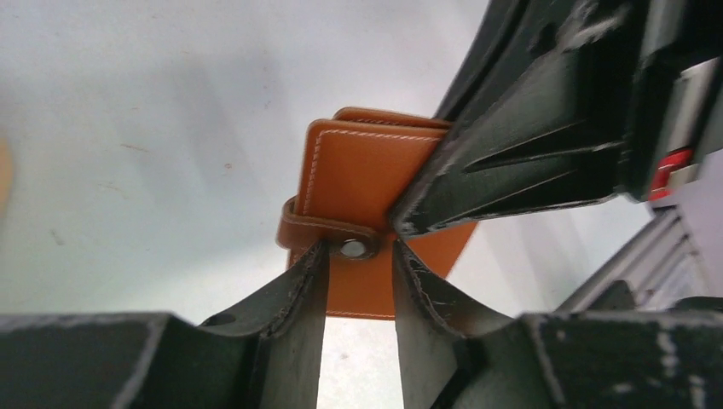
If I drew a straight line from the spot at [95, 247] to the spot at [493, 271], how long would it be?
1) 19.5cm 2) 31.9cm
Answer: 2) 31.9cm
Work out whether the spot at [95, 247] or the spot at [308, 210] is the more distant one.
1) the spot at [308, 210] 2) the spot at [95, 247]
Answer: 2) the spot at [95, 247]
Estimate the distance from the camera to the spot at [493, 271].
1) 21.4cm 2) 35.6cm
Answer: 2) 35.6cm
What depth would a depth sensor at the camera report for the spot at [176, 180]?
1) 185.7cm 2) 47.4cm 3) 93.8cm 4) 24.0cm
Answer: 4) 24.0cm
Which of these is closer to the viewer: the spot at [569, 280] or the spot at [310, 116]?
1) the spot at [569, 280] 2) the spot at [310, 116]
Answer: 2) the spot at [310, 116]
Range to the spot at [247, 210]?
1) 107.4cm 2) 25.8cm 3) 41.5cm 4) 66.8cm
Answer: 2) 25.8cm
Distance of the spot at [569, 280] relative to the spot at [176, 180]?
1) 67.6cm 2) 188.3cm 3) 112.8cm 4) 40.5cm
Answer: 4) 40.5cm
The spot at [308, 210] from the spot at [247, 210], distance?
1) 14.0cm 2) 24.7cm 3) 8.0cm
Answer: 1) 14.0cm
